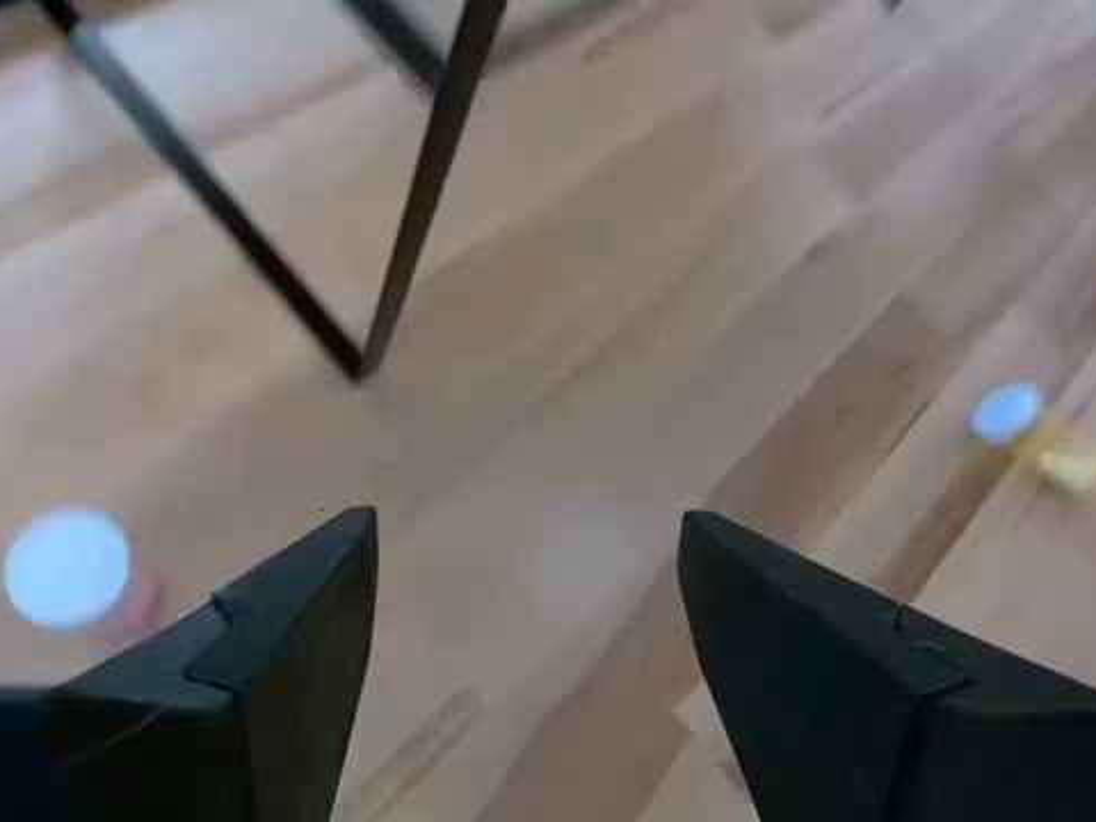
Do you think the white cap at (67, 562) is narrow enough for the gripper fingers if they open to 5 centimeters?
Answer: Yes
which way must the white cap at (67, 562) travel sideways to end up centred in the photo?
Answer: right
